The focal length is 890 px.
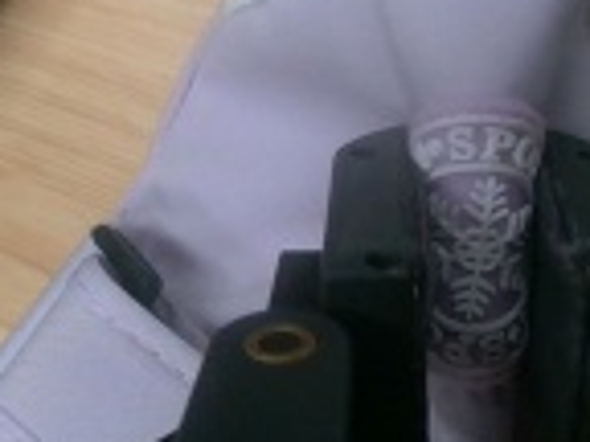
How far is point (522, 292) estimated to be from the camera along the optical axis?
0.298 ft

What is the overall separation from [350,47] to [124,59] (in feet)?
0.40

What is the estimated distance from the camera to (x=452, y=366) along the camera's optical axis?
0.303 feet

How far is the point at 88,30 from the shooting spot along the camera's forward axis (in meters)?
0.22

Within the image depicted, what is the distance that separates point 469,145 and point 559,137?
12 millimetres

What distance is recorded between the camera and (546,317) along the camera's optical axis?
0.279ft

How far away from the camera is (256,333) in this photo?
71mm

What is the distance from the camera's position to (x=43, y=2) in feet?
0.74

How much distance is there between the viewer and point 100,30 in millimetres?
218

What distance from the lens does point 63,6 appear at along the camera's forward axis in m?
0.22

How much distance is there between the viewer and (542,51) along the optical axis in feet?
0.29

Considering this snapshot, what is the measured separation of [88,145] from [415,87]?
0.13 metres

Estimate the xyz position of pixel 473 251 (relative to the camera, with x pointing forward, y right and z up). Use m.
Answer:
(0.089, 0.018, -0.003)

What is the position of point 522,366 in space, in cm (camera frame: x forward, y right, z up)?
(9.3, 2.4, -1.5)

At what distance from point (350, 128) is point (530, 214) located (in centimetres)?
2.5

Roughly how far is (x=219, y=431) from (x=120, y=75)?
0.16 m

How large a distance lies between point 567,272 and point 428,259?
16 mm

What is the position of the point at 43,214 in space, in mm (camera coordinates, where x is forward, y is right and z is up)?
(206, -56, 2)
